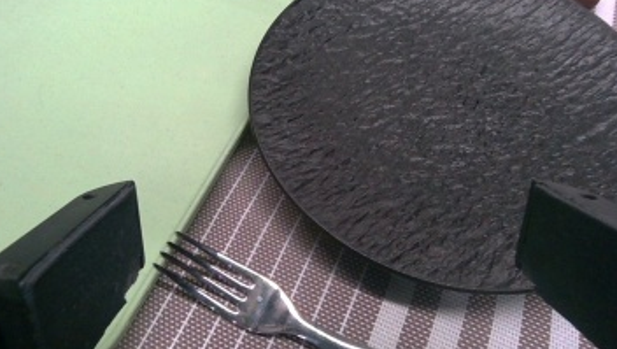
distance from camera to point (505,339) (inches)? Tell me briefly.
The distance between the lens and point (505,339) is 6.4 inches.
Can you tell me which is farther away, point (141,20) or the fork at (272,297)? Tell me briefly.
For point (141,20) versus the fork at (272,297), the deeper object is point (141,20).
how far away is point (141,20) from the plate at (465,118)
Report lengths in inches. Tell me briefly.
Going straight from the plate at (465,118) to point (141,20) covers 8.5 inches.
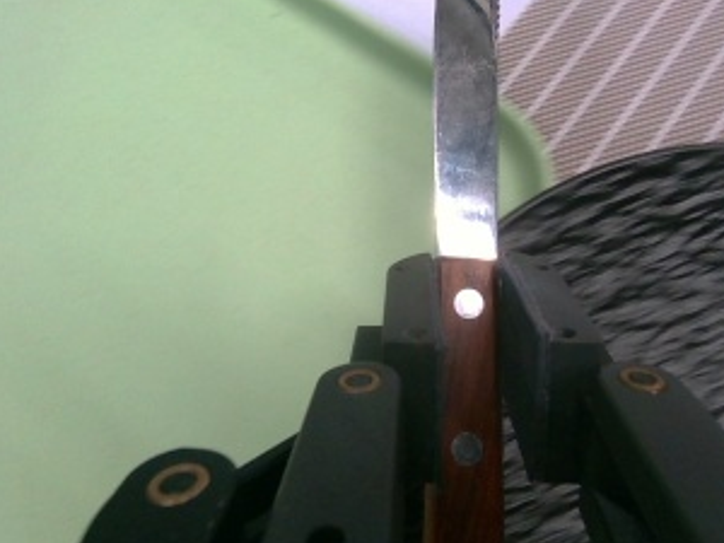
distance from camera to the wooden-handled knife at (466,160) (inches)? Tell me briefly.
The distance between the lens and the wooden-handled knife at (466,160) is 3.8 inches.
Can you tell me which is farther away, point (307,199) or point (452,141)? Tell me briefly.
For point (307,199) versus point (452,141), the deeper object is point (307,199).
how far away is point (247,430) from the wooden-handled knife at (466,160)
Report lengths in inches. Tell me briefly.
Going straight from the wooden-handled knife at (466,160) to point (247,430) covers 4.1 inches.
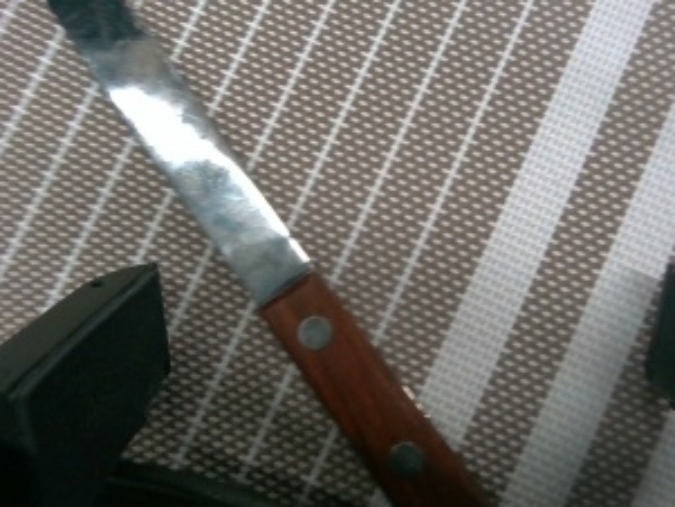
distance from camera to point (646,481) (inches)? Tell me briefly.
The distance between the lens and point (646,481) is 3.5 inches.
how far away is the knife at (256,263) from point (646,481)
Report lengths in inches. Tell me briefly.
Going straight from point (646,481) to the knife at (256,263) covers 3.4 inches.
